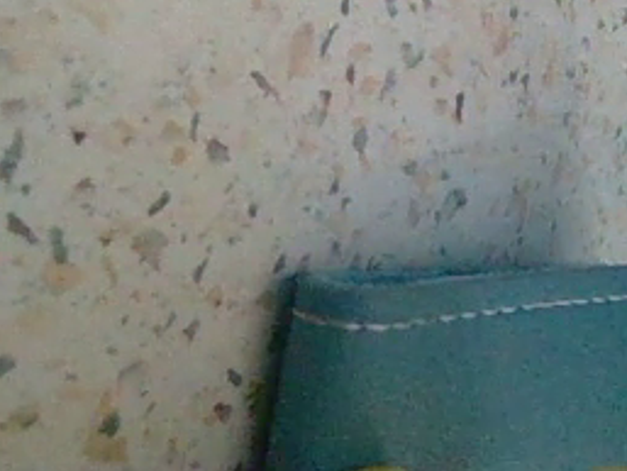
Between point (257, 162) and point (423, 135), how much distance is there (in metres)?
0.03

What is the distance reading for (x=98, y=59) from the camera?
72 mm

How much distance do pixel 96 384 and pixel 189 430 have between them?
0.01m

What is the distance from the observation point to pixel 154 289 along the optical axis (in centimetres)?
8.0

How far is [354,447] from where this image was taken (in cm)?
8.9

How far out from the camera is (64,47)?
6.9 centimetres

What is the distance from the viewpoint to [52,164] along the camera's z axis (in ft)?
0.23

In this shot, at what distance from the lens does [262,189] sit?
0.289 feet

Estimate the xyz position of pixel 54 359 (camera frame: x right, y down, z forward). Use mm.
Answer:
(-18, 9, 74)

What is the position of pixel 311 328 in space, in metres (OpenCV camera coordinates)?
(0.000, 0.008, 0.090)

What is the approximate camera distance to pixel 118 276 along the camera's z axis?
0.253 feet

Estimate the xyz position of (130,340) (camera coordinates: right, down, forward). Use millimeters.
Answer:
(-14, 8, 79)

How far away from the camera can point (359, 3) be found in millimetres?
94

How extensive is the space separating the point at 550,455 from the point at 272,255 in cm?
3.9

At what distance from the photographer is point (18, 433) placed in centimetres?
7.3

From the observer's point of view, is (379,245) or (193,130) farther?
(379,245)

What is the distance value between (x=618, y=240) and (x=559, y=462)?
72mm
